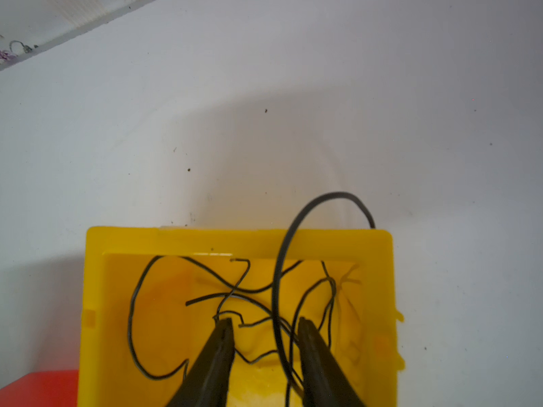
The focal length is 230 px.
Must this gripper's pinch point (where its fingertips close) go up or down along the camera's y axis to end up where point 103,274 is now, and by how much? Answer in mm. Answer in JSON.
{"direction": "up", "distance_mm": 22}

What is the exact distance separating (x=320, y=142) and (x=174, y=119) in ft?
0.37

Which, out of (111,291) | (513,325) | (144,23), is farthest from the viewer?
(144,23)

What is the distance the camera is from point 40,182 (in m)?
0.19

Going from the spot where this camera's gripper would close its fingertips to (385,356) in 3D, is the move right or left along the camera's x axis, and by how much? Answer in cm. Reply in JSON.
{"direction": "right", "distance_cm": 4.2}

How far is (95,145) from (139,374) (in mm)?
166

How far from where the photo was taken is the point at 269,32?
17.1cm

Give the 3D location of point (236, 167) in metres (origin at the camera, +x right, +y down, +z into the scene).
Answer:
(-0.026, -0.024, 0.166)

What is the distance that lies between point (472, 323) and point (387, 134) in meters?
0.12

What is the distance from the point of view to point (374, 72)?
160 mm

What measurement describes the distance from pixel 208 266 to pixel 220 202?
0.04 metres

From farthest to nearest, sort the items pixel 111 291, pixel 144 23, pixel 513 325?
pixel 144 23
pixel 513 325
pixel 111 291

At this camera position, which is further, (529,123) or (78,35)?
(78,35)

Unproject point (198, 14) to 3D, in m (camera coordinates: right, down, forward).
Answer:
(-0.059, -0.141, 0.179)

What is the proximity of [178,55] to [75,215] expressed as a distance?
0.489 feet

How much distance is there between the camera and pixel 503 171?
146mm

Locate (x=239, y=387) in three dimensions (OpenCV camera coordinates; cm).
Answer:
(-2.2, 11.6, 15.4)

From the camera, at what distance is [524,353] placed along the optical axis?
0.455 feet

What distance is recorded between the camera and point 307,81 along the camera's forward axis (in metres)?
0.17

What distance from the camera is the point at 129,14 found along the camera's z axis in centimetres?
18.8

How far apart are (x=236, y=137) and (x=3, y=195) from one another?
21.8cm

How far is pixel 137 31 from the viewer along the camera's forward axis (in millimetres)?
186

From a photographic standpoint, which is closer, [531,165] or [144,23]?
[531,165]

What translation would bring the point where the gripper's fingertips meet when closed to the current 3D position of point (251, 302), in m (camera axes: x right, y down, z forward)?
(-0.010, 0.012, 0.059)

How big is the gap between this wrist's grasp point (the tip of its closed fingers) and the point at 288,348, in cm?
6.8

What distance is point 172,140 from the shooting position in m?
0.17

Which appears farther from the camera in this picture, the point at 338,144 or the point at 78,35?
the point at 78,35
